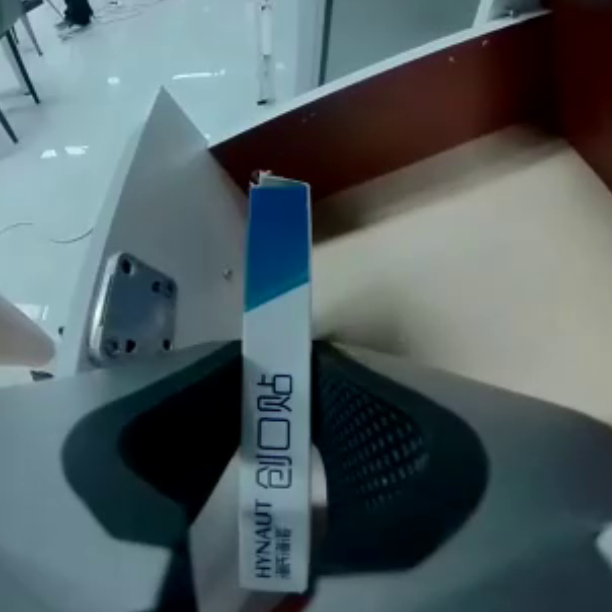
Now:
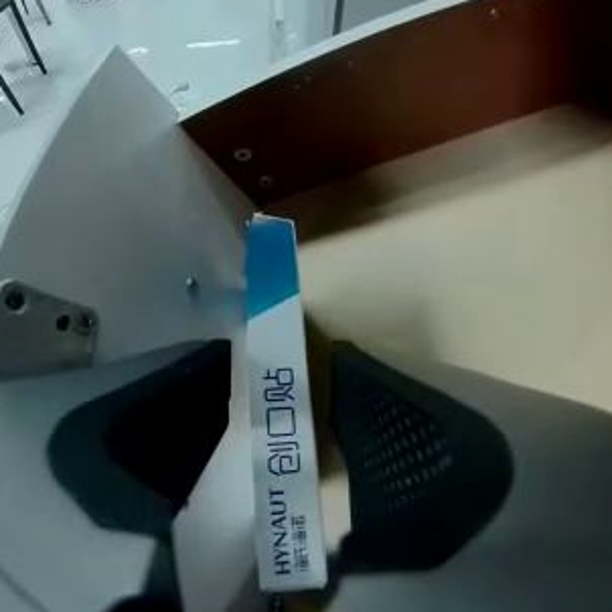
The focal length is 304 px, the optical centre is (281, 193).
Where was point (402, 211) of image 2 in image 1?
[385, 218]
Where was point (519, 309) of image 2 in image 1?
[489, 285]
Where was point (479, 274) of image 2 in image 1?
[454, 261]
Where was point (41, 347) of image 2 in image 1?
[143, 306]
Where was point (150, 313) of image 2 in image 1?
[205, 293]
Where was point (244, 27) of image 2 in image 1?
[231, 59]
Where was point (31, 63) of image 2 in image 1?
[24, 92]
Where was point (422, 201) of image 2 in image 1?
[405, 208]
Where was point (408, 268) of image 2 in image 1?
[397, 261]
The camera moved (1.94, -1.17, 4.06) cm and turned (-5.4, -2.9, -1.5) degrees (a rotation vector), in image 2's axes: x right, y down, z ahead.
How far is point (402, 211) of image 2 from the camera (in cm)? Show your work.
Match in image 1: (385, 218)
Lens distortion: small
With the camera's turn undone = (385, 218) rotated by (5.4, 2.9, 1.5) degrees = (402, 192)
Shift in y = 192 − 211 = -19 px
Pixels from centre = 192 − 193 = -1 px
Depth = (focal length × move down − pixels from centre × move ahead) / shift = (304 × (-1.17) − (-1) × 4.06) / (-19) = (-355.68 − (-4.06)) / (-19) = -351.62 / (-19) = 18.5 cm
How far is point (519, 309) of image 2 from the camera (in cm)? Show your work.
Match in image 1: (489, 285)
Lens distortion: too large to triangulate
Depth by eye ≈ 12.4 cm
